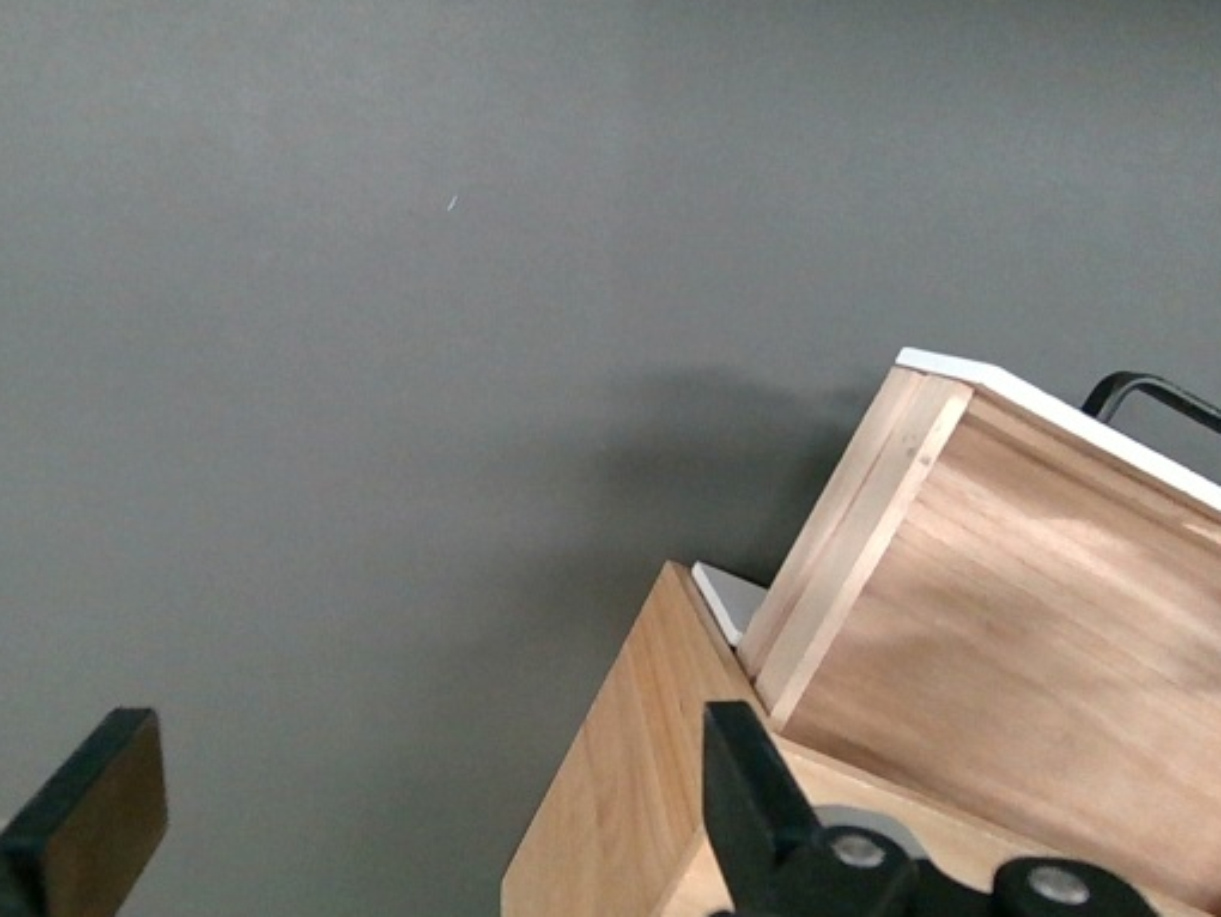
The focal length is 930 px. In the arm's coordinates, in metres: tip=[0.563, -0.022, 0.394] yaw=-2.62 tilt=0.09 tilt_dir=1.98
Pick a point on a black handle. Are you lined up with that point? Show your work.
Black handle: pixel (1107, 393)
Going straight down, the gripper lands at: (485, 399)
Gap right in the picture ≈ 0.286 m
Gap up in the picture ≈ 0.022 m
Picture right, in the arm's axes = (cos(yaw), sin(yaw)) = (cos(-2.62), sin(-2.62)) = (-0.867, -0.498)
Picture up, in the arm's axes = (-sin(yaw), cos(yaw)) = (0.498, -0.867)
Move = gap right · picture right + gap up · picture up = 0.286 · (-0.867, -0.498) + 0.022 · (0.498, -0.867) = (-0.237, -0.162) m
New position = tip + move = (0.563, -0.022) + (-0.237, -0.162) = (0.326, -0.184) m
Length of the move = √((-0.237)² + (-0.162)²) = 0.287 m
Lined up (within 0.02 m)? 0.287 ≥ 0.02, so no
